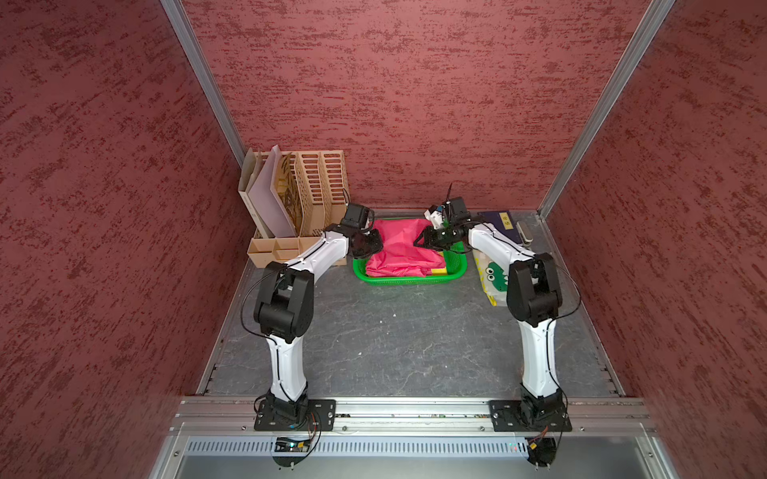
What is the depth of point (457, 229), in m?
0.771
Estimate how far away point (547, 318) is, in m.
0.607
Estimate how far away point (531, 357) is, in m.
0.636
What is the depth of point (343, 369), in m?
0.831
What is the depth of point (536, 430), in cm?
72.5
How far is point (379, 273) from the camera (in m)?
0.947
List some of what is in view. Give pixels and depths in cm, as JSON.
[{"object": "brown patterned book", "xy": [287, 186], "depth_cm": 102.7}, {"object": "small grey white device", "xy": [523, 226], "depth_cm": 113.3}, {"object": "aluminium front rail", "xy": [628, 416], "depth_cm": 76.9}, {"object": "lilac folder", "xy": [262, 195], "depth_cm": 94.7}]
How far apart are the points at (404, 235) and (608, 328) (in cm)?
70.2
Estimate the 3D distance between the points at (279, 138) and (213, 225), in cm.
36.4
